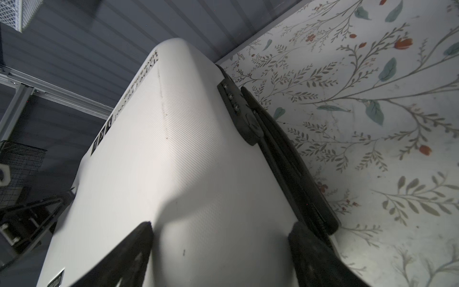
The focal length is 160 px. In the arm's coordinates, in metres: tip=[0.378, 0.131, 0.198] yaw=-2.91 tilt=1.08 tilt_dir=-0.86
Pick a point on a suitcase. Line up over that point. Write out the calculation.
Suitcase: at (192, 165)
Going straight down, the gripper lands at: (219, 232)
Offset right in the image ~ -0.003 m
Offset up in the image ~ 0.032 m
Image right, in the arm's axes = (cos(yaw), sin(yaw)) = (cos(-2.91), sin(-2.91)) = (-0.973, -0.230)
Image up, in the arm's axes = (-sin(yaw), cos(yaw)) = (0.230, -0.973)
Move = offset right * image right + offset up * image up = -0.003 * (-0.973, -0.230) + 0.032 * (0.230, -0.973) = (0.010, -0.030) m
New position = tip + move = (0.378, 0.131) + (0.010, -0.030) = (0.388, 0.101) m
Length of the move = sqrt(0.010**2 + (-0.030)**2) = 0.032 m
Lined up to begin with (within 0.02 m)? 0.032 >= 0.02, so no
